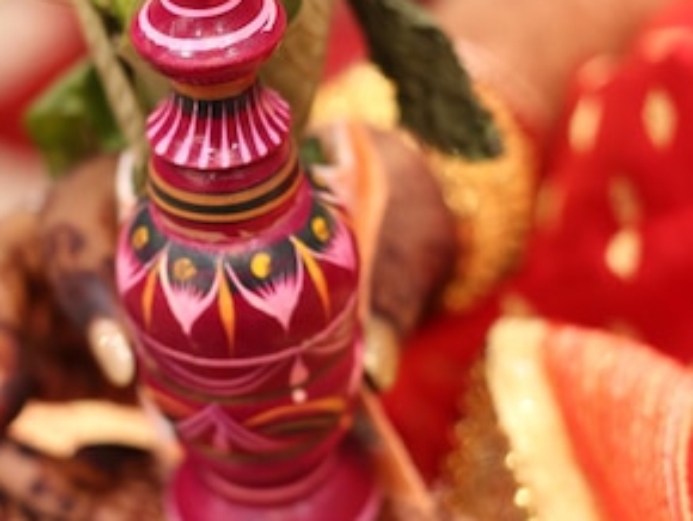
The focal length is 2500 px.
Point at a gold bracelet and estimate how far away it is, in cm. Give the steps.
Pixel: (460, 180)
Endpoints: (357, 65), (519, 256)
Size in the image = √((519 - 357)² + (256 - 65)²) = 250 px
Real size ≈ 6.7 cm
Depth = focal length × real size / size in the image = 2500 × 6.7 / 250 = 67.0 cm
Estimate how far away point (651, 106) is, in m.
0.630
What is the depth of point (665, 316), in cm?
61.8
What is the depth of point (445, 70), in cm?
54.2
